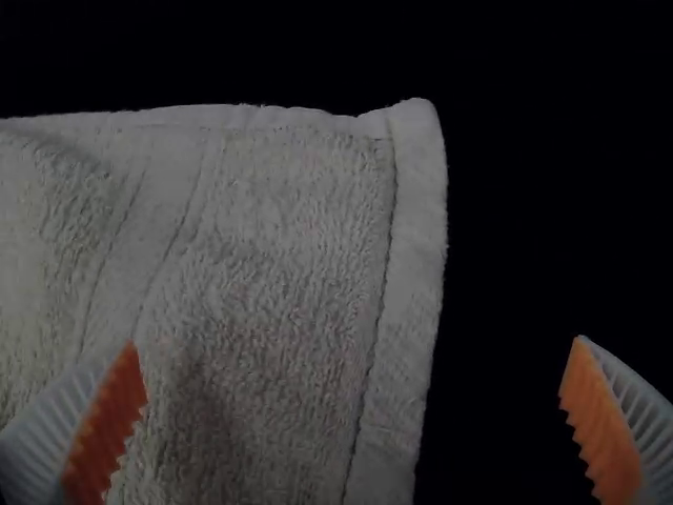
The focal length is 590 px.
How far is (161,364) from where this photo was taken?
0.425ft

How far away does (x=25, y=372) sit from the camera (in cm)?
13.4

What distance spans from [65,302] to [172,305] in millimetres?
34

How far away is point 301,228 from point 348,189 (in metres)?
0.02

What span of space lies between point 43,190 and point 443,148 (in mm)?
117

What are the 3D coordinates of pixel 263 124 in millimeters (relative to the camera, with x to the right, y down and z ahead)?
(-23, -39, 159)

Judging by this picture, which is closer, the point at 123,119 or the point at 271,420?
the point at 271,420

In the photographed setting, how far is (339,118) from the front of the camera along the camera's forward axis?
159 millimetres

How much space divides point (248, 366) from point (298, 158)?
0.186ft

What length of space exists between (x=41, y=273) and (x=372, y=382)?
97mm

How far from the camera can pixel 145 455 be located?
121 millimetres

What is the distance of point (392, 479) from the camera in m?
0.11

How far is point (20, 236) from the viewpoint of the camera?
0.488 feet

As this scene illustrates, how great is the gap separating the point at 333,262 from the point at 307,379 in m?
0.03

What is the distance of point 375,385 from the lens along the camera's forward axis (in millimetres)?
124

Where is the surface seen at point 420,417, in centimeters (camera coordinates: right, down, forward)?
(1.6, 3.3, 12.0)

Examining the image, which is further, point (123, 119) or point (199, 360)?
point (123, 119)

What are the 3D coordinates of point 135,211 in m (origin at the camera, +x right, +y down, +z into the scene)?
(-0.058, -0.014, 0.152)

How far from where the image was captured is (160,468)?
0.12m

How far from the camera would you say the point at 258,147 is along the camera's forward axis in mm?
155
